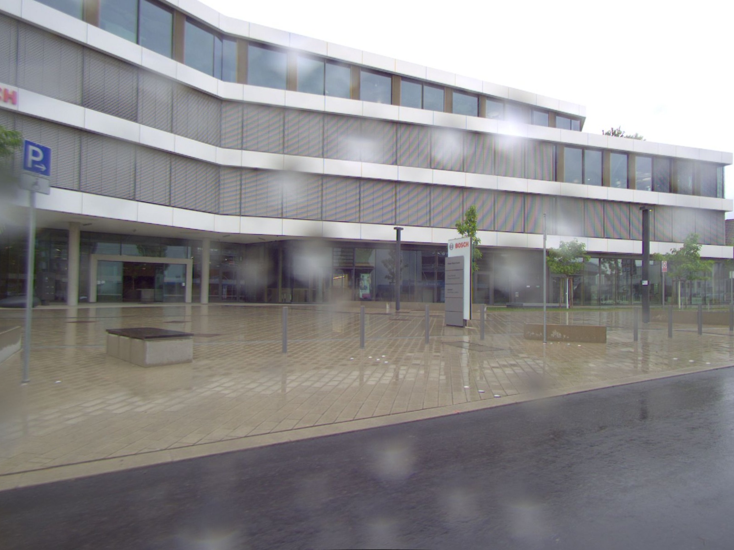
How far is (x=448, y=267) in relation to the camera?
15.6 m

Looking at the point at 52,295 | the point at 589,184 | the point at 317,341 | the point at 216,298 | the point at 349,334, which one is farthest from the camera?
the point at 589,184

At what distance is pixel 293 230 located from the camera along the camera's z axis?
30.6 meters

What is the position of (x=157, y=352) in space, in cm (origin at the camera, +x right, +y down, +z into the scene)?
(-354, 127, 776)

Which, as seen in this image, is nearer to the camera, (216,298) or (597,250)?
(216,298)

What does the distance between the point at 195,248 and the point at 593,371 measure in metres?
33.0

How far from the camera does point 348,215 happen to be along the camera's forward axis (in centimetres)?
3196

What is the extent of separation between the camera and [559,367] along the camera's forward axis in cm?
764

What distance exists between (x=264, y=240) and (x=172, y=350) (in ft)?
92.9

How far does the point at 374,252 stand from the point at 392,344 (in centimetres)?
6733

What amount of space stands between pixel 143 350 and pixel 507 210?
32098 millimetres

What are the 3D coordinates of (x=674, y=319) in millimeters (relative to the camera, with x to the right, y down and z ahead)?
(12510, 1731, 17956)

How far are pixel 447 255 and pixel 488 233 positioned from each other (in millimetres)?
19748

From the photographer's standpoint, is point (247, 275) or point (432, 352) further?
point (247, 275)

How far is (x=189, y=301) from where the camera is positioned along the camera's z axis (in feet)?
97.7

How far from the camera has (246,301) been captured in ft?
100

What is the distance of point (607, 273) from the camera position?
157ft

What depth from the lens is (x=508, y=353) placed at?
921cm

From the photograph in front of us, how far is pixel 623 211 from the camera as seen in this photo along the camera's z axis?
125 ft

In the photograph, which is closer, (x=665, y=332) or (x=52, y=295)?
(x=665, y=332)

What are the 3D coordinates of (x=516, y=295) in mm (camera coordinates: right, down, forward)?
(12186, 1617, 36402)

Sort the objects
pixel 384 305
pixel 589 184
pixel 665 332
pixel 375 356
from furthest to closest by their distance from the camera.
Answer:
1. pixel 589 184
2. pixel 384 305
3. pixel 665 332
4. pixel 375 356

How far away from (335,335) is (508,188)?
91.1ft
